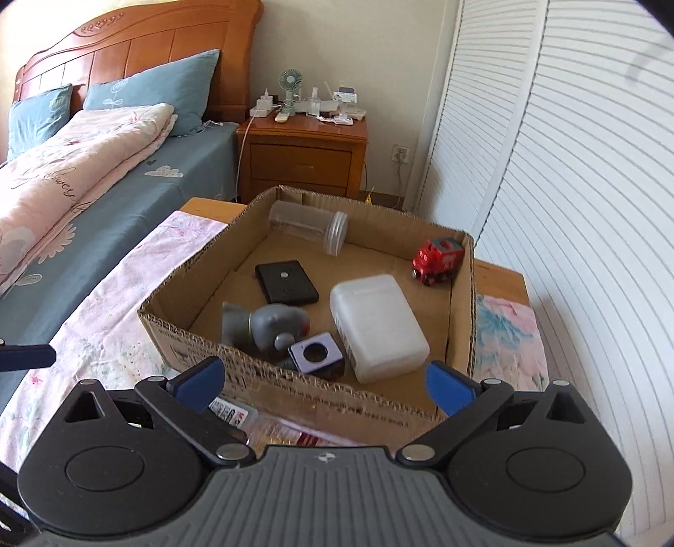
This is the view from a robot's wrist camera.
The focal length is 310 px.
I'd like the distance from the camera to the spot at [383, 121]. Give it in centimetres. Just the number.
130.3
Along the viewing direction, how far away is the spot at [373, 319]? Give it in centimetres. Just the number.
25.6
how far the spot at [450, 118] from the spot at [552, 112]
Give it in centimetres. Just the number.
74.5
